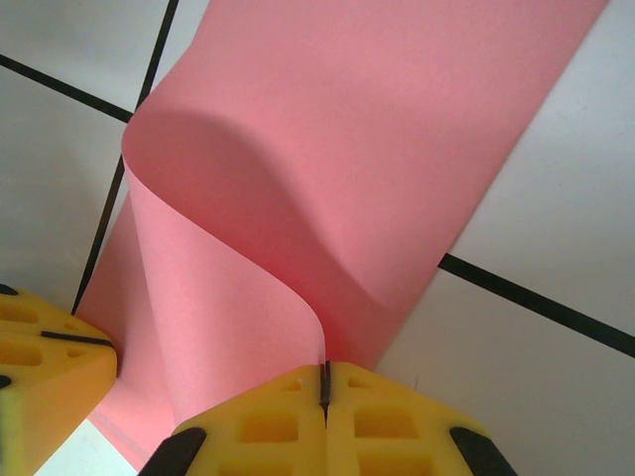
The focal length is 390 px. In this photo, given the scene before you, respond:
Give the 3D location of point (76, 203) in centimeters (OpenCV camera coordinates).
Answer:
(-8.6, -1.4, 13.9)

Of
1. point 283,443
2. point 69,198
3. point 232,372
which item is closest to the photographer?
point 283,443

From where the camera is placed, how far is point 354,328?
0.101 meters

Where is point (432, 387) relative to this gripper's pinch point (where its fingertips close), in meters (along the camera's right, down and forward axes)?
(0.026, 0.001, 0.001)

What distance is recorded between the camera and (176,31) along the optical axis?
12.1 centimetres

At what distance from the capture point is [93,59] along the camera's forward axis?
0.135m

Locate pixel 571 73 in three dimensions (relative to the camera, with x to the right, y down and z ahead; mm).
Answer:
(54, -36, 82)

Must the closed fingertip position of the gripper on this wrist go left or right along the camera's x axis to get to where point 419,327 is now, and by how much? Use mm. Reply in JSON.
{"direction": "right", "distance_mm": 23}

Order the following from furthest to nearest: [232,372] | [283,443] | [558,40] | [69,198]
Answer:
[69,198] > [232,372] > [558,40] > [283,443]

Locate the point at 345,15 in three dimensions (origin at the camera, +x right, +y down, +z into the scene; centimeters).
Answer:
(0.7, -5.9, 10.0)

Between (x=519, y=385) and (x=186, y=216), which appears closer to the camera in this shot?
(x=519, y=385)

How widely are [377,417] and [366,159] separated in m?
0.060

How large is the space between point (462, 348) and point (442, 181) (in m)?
0.039

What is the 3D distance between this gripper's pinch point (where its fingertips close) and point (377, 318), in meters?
0.021

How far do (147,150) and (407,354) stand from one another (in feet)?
0.332

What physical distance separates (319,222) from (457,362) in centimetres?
4.8

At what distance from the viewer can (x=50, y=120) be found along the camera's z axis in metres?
0.144

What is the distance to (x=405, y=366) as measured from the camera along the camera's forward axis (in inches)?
3.80

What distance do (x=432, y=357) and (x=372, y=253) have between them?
0.029 m

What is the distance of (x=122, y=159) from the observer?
0.127m

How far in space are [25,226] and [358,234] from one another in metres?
0.133

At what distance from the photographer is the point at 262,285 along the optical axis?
0.364 feet

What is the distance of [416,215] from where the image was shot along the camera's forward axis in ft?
0.311

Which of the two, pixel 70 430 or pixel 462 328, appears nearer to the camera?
pixel 462 328

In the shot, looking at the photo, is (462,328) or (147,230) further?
(147,230)

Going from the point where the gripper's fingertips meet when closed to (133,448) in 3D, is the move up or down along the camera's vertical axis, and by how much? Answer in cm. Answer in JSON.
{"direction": "down", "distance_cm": 3.6}

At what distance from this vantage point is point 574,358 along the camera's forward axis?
8.3 cm
